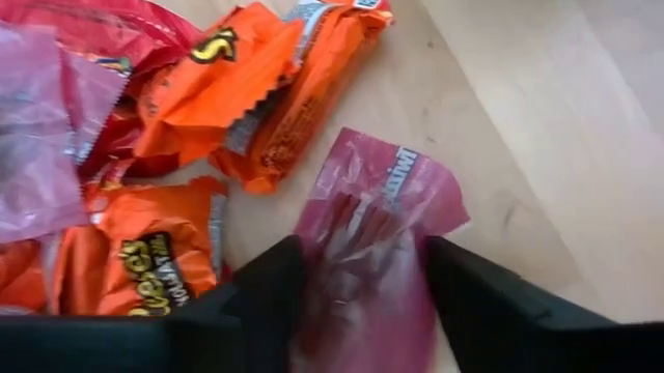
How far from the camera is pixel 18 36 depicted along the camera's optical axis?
87mm

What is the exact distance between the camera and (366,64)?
0.356 feet

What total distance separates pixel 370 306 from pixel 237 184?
0.183ft

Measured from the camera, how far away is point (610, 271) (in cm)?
10.0

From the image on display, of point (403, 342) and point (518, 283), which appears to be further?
point (403, 342)

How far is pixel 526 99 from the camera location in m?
0.10

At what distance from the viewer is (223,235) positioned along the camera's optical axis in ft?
0.34

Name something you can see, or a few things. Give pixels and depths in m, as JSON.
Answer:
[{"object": "pink-purple candy", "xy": [369, 244], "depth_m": 0.099}]

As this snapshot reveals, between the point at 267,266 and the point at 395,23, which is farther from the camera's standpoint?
the point at 395,23

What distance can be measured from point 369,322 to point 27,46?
0.12m

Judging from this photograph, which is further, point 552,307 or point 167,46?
point 167,46

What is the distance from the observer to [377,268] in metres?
0.10

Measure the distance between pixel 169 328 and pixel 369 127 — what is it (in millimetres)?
84

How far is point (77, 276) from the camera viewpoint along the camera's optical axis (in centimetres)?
8.1

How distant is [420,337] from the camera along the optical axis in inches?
3.83

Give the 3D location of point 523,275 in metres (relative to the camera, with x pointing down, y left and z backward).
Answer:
(0.026, -0.057, -0.101)

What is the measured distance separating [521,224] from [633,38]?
6.9 centimetres

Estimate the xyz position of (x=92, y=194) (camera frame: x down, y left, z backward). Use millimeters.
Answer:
(1, 64, -89)
